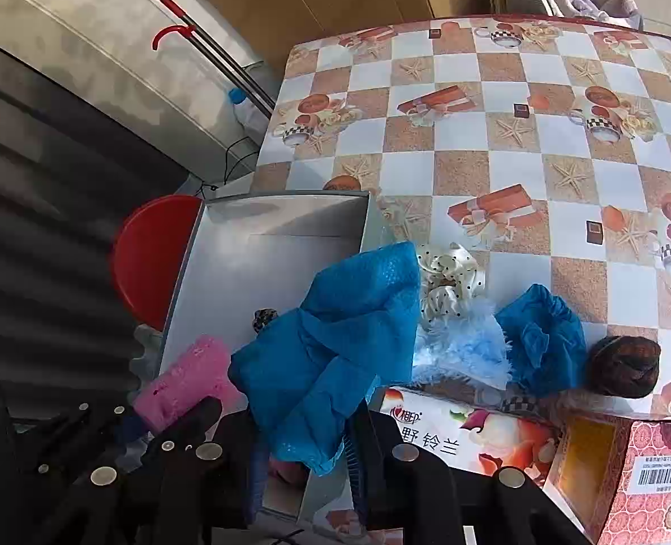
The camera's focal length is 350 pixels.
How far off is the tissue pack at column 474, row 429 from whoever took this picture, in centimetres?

23.2 centimetres from the camera.

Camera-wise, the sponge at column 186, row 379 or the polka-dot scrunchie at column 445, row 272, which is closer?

The sponge is closer.

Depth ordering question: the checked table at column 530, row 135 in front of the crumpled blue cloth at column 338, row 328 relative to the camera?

No

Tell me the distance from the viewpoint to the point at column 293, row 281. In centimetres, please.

The camera is 40.8 centimetres from the point at column 293, row 281.

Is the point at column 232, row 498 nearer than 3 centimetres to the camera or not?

No

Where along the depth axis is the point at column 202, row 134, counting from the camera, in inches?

About 41.5 inches from the camera.

